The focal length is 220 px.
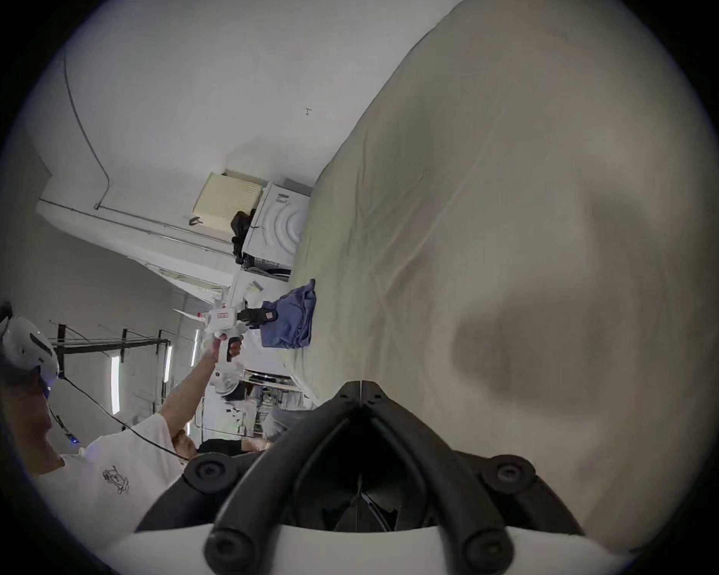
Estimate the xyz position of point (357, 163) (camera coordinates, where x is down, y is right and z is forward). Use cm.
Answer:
(-33.4, -0.5, 52.6)

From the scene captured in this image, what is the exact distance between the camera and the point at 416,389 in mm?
168

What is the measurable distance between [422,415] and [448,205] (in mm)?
187

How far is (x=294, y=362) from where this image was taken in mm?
602

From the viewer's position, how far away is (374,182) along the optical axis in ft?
1.210

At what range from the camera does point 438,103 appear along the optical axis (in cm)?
22.9

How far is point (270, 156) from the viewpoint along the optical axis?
4.046 ft

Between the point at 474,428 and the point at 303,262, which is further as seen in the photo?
the point at 303,262

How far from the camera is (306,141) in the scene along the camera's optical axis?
1.097m

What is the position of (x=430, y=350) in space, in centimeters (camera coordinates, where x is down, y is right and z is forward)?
(5.1, 5.8, 16.6)

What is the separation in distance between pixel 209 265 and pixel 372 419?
2.299 meters

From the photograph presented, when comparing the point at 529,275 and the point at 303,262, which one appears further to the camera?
the point at 303,262

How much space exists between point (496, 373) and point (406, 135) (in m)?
0.360

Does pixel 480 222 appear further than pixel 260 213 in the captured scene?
No

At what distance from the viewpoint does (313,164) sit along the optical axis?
1.289m

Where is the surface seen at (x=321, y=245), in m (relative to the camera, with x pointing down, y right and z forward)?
(-0.124, -0.114, 0.634)

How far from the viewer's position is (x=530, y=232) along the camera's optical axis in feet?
0.348

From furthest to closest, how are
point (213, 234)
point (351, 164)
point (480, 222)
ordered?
point (213, 234) > point (351, 164) > point (480, 222)

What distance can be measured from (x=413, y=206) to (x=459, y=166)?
73 millimetres

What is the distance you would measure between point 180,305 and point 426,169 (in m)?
5.609

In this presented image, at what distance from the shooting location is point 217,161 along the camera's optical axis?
125.3 cm

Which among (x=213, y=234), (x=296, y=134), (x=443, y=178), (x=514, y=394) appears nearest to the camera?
(x=514, y=394)

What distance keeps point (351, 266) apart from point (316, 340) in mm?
192
